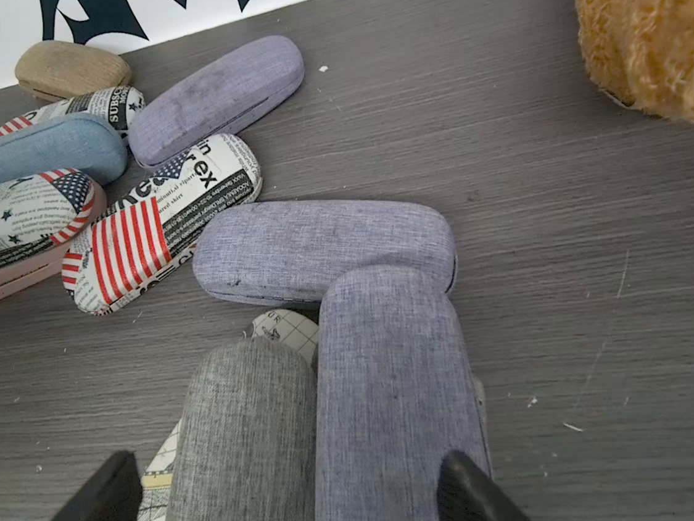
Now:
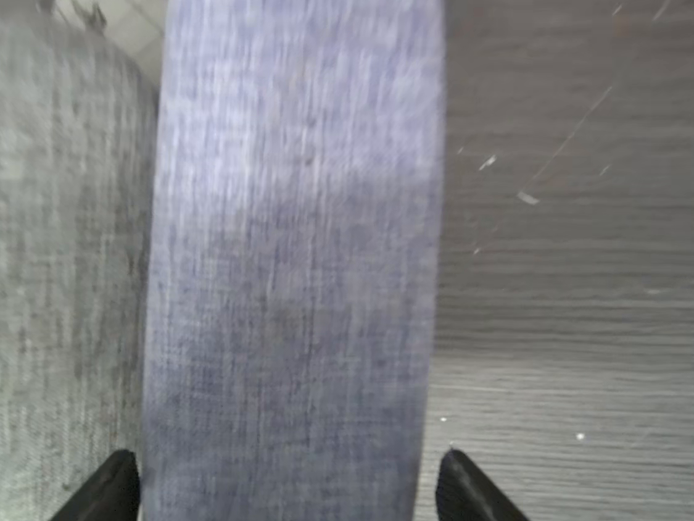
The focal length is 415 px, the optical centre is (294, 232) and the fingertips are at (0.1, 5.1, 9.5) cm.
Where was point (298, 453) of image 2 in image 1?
out of view
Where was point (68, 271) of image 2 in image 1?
[271, 469]
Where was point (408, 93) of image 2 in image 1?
[443, 358]
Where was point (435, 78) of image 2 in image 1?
[456, 349]
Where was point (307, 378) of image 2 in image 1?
out of view
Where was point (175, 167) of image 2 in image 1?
[328, 404]
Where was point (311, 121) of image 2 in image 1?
[394, 376]
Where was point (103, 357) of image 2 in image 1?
out of view
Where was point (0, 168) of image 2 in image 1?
[246, 410]
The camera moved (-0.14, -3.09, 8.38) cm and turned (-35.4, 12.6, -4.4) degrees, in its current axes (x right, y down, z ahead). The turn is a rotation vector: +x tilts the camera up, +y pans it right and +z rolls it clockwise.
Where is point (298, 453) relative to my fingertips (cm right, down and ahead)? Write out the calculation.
In image 1: out of view, so can't triangulate
Depth ≈ 8.1 cm
Right of the camera ≈ 0.1 cm
Down from the camera ≈ 4.0 cm
From the fingertips = (right, down, depth) − fingertips = (0.1, 4.0, 8.1) − (0.1, 5.1, 9.5) = (0.0, -1.1, -1.4) cm
Would the fingertips close on that exact spot? maybe
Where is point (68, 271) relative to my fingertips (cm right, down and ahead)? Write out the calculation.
In image 1: (271, 469)
Lens distortion: small
Without the rotation = (271, 469) rotated by (35.4, -12.6, 4.4) degrees = (176, 188)
Disparity in x = 176 − 68 = 108 px
Pixels from centre = 176 − 294 = -118 px
Depth = (focal length × move right − pixels from centre × move ahead) ÷ disparity = (415 × (-0.14) − (-118) × 8.38) ÷ 108 = (-58.1 − (-988.84)) ÷ 108 = 930.74 ÷ 108 = 8.6 cm
Right of the camera = (x − centre x) × depth ÷ focal length = (68 − 294) × 8.6 ÷ 415 = -4.7 cm
Down from the camera = (y − centre y) × depth ÷ focal length = (271 − 232) × 8.6 ÷ 415 = 0.8 cm
From the fingertips = (right, down, depth) − fingertips = (-4.7, 0.8, 8.6) − (0.1, 5.1, 9.5) = (-4.8, -4.3, -0.9) cm
Would the fingertips close on that exact spot? no
